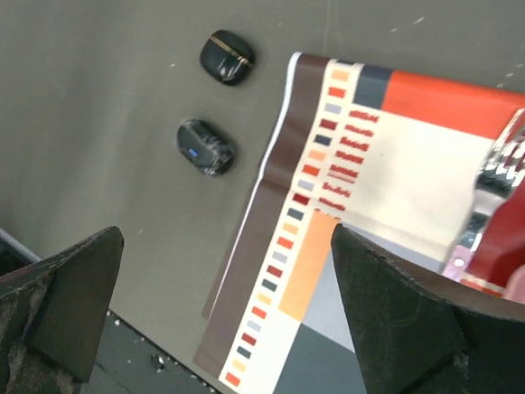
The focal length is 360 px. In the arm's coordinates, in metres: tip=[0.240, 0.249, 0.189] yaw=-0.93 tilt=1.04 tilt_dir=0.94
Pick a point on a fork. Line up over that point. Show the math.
Fork: at (500, 175)
Going straight down, the gripper lands at: (318, 227)
Error right in the picture ≈ 0.132 m
Error up in the picture ≈ 0.039 m
Picture right, in the arm's axes = (cos(yaw), sin(yaw)) = (cos(-0.93), sin(-0.93)) = (0.598, -0.802)
Picture up, in the arm's axes = (-sin(yaw), cos(yaw)) = (0.802, 0.598)
Move = error right · picture right + error up · picture up = 0.132 · (0.598, -0.802) + 0.039 · (0.802, 0.598) = (0.110, -0.083) m
New position = tip + move = (0.240, 0.249) + (0.110, -0.083) = (0.350, 0.166) m
Length of the move = √(0.110² + (-0.083)²) = 0.138 m
Lined up before moving (within 0.02 m)? 0.138 ≥ 0.02, so no
